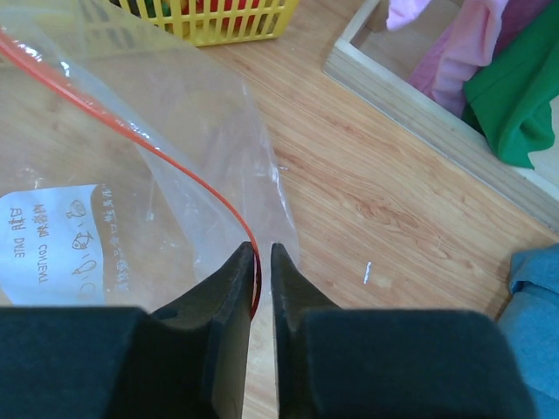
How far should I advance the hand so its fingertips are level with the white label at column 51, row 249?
Approximately 106 mm.
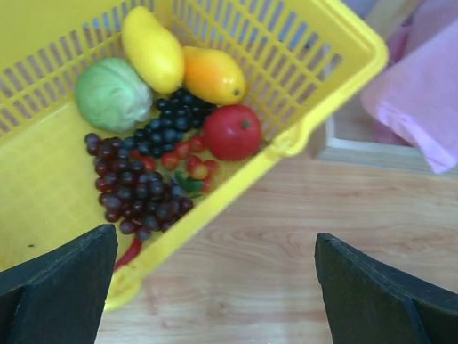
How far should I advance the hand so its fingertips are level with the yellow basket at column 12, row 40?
Approximately 280 mm.
